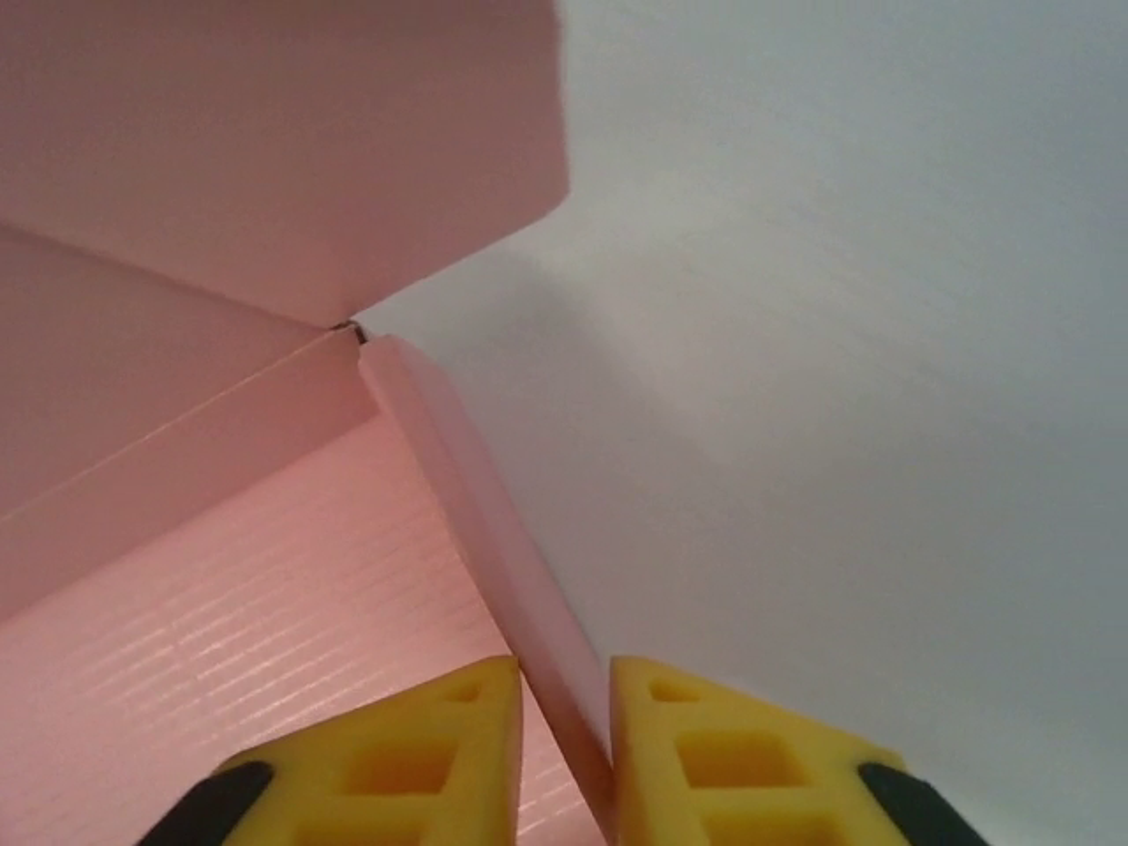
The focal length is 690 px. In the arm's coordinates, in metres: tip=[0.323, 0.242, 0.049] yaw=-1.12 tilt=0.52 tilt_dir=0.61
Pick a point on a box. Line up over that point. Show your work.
Box: at (259, 527)
Spot straight below the gripper: (574, 683)
Offset right in the image: about -0.065 m
Offset up in the image: about 0.018 m
Image right, in the arm's axes = (cos(yaw), sin(yaw)) = (cos(-1.12), sin(-1.12)) = (0.436, -0.900)
Image up, in the arm's axes = (-sin(yaw), cos(yaw)) = (0.900, 0.436)
Move = offset right * image right + offset up * image up = -0.065 * (0.436, -0.900) + 0.018 * (0.900, 0.436) = (-0.012, 0.066) m
Target = tip + move = (0.323, 0.242) + (-0.012, 0.066) = (0.311, 0.308) m
Length of the move = sqrt((-0.012)^2 + 0.066^2) = 0.067 m
Already lined up (within 0.02 m)? 0.067 >= 0.02, so no
